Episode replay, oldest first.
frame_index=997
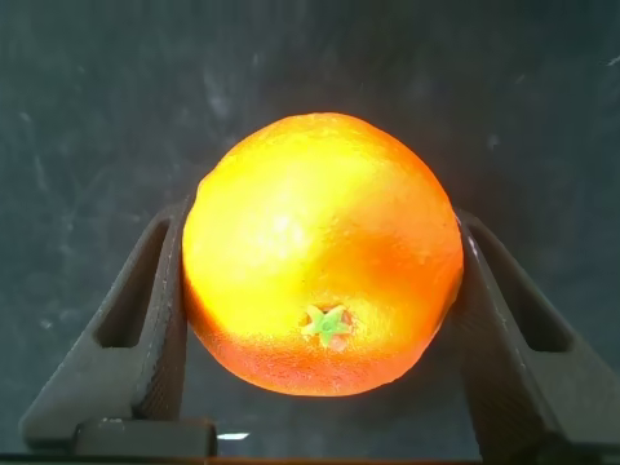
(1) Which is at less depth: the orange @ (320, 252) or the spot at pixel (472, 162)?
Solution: the orange @ (320, 252)
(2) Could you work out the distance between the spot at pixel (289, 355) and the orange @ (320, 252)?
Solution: roughly 3 cm
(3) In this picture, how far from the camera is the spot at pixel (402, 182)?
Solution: roughly 10 cm
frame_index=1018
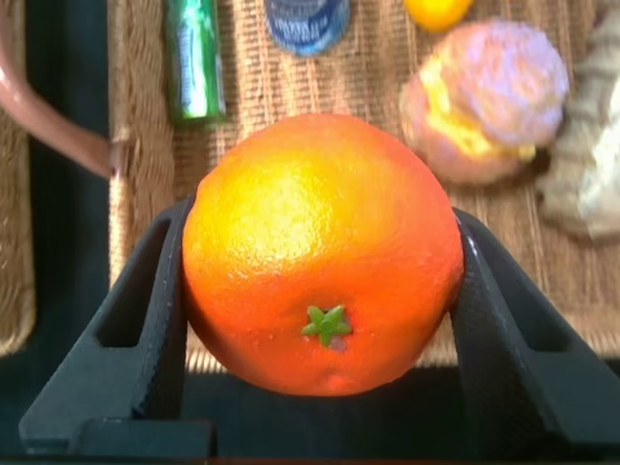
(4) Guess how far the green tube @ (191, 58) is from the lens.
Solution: roughly 23 cm
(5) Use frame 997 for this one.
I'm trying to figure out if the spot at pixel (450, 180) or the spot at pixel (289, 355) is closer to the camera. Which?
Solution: the spot at pixel (289, 355)
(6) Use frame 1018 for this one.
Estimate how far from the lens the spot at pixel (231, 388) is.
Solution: roughly 24 cm
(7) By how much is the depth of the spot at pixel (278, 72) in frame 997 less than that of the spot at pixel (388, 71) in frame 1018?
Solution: 9 cm
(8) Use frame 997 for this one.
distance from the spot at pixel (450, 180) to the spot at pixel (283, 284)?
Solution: roughly 12 cm
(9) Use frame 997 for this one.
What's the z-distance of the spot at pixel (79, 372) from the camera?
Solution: roughly 7 cm
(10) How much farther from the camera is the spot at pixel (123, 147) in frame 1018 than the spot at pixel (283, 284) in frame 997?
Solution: 9 cm
